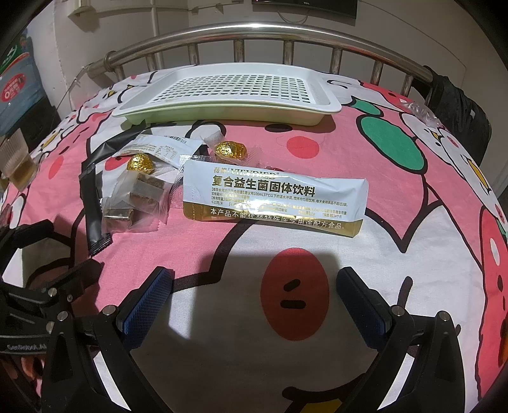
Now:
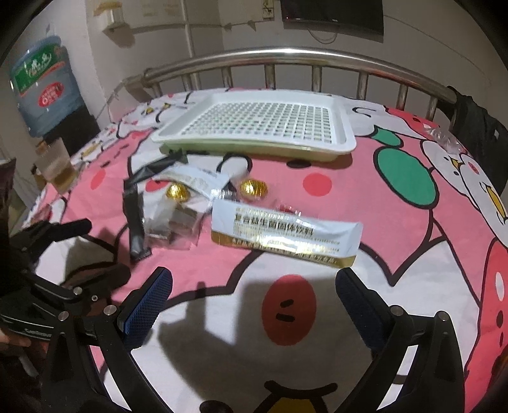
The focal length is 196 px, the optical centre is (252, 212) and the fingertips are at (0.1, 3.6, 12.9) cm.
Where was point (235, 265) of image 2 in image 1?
[218, 243]
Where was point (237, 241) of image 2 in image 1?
[218, 212]
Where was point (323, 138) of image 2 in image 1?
[302, 100]
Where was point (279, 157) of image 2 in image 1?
[256, 121]
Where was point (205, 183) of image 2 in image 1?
[173, 150]
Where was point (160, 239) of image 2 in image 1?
[120, 220]
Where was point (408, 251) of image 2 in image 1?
[410, 215]
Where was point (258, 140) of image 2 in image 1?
[231, 101]
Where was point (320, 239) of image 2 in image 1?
[323, 201]
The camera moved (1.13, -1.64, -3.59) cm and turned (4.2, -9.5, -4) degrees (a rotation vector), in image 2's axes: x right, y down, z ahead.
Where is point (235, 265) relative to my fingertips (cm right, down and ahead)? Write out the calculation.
In image 1: (218, 243)
Lens distortion: small
Without the rotation = (218, 243) rotated by (-4.2, 9.5, 4) degrees = (248, 256)
Disparity in x = 248 − 235 = 13 px
Pixels from centre = 248 − 252 = -4 px
Depth = (focal length × move right − pixels from centre × move ahead) ÷ disparity = (196 × 1.13 − (-4) × (-3.59)) ÷ 13 = (221.48 − 14.36) ÷ 13 = 207.12 ÷ 13 = 15.9 cm
Right of the camera = (x − centre x) × depth ÷ focal length = (235 − 252) × 15.9 ÷ 196 = -1.4 cm
Down from the camera = (y − centre y) × depth ÷ focal length = (265 − 212) × 15.9 ÷ 196 = 4.3 cm
Offset = (right, down, depth) − fingertips = (-1.4, 4.3, 15.9) − (0.1, 3.6, 12.9) = (-1.5, 0.7, 3.0) cm
If I closed now, would that point be between the fingertips? no
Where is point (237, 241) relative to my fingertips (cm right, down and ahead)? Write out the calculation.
In image 1: (218, 212)
Lens distortion: small
Without the rotation = (218, 212) rotated by (-4.2, 9.5, 4) degrees = (250, 225)
Disparity in y = 225 − 241 = -16 px
Pixels from centre = 225 − 212 = 13 px
Depth = (focal length × move down − pixels from centre × move ahead) ÷ disparity = (196 × (-1.64) − 13 × (-3.59)) ÷ (-16) = (-321.44 − (-46.67)) ÷ (-16) = -274.77 ÷ (-16) = 17.2 cm
Right of the camera = (x − centre x) × depth ÷ focal length = (237 − 252) × 17.2 ÷ 196 = -1.3 cm
Down from the camera = (y − centre y) × depth ÷ focal length = (241 − 212) × 17.2 ÷ 196 = 2.5 cm
Offset = (right, down, depth) − fingertips = (-1.3, 2.5, 17.2) − (0.1, 3.6, 12.9) = (-1.4, -1.1, 4.3) cm
If I closed now, would that point be between the fingertips? no
